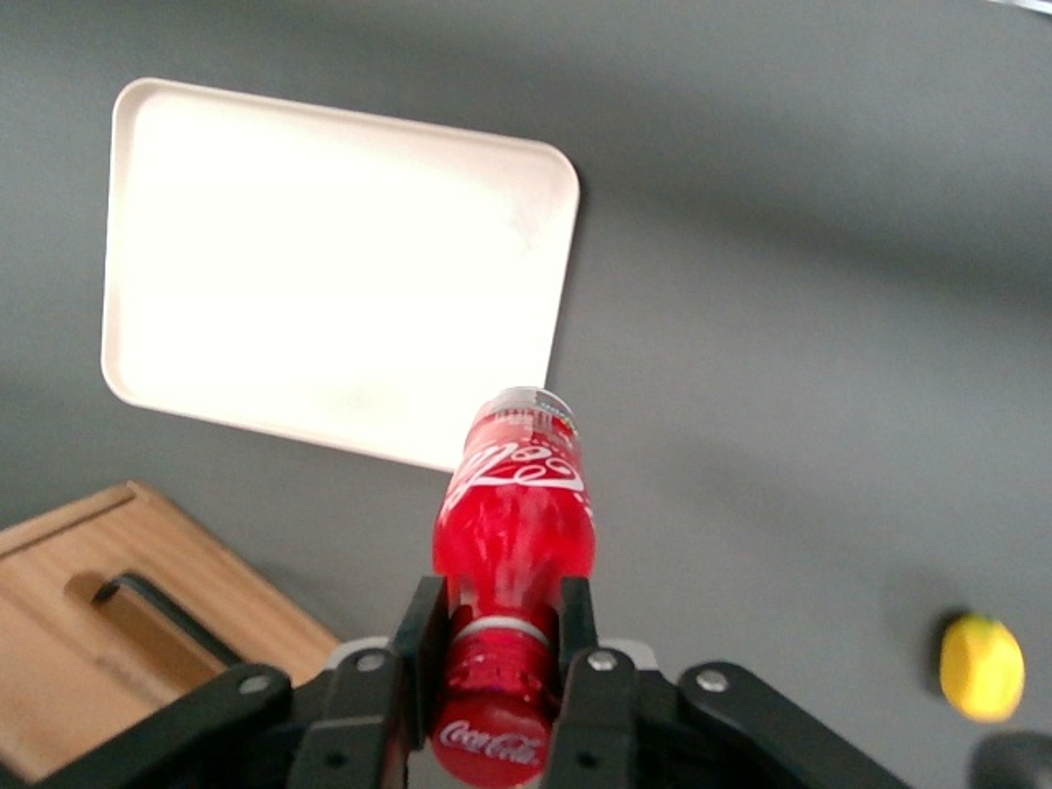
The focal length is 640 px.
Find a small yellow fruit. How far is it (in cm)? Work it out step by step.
Location: (982, 668)
Endpoints: (982, 615), (982, 722)
Size in the image = 722 - 615 = 107 px
Physical size ≈ 8.2 cm
Depth = focal length · physical size / size in the image = 640 · 8.2 / 107 = 49.0 cm
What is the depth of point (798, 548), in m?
0.527
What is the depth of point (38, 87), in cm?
50.5
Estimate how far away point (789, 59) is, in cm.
46.2
